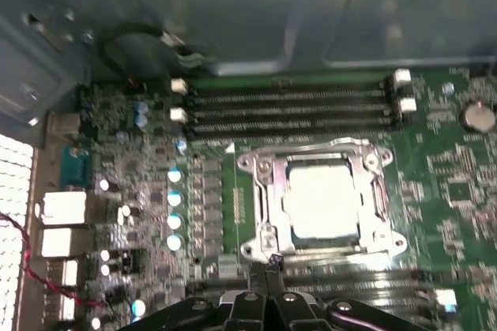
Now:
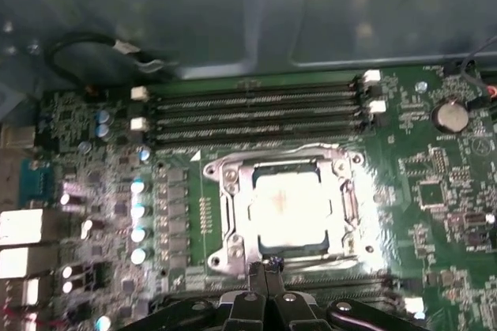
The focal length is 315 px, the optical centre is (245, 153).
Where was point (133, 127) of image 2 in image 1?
[173, 117]
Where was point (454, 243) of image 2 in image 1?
[483, 240]
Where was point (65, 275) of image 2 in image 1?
[104, 258]
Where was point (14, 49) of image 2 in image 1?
[71, 37]
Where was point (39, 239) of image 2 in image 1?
[83, 220]
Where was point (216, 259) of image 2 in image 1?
[249, 248]
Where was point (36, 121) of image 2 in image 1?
[78, 110]
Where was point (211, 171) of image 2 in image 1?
[244, 163]
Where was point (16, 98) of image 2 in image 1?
[69, 84]
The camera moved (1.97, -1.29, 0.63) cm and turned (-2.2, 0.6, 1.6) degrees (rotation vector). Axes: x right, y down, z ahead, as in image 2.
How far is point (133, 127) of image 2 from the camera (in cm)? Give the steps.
In image 1: (173, 117)
Lens distortion: small
With the camera's turn undone = (173, 117) rotated by (2.2, -0.6, -1.6) degrees = (168, 107)
Disparity in x = 168 - 133 = 35 px
Pixels from centre = 168 - 245 = -77 px
Depth = (focal length * move right - pixels from centre * move ahead) / disparity = (315 * 1.97 - (-77) * 0.63) / 35 = (620.55 - (-48.51)) / 35 = 669.06 / 35 = 19.1 cm
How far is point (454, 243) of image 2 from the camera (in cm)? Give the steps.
In image 1: (483, 240)
Lens distortion: small
With the camera's turn undone = (483, 240) rotated by (2.2, -0.6, -1.6) degrees = (478, 220)
Disparity in x = 478 - 454 = 24 px
Pixels from centre = 478 - 245 = 233 px
Depth = (focal length * move right - pixels from centre * move ahead) / disparity = (315 * 1.97 - 233 * 0.63) / 24 = (620.55 - 146.79) / 24 = 473.76 / 24 = 19.7 cm
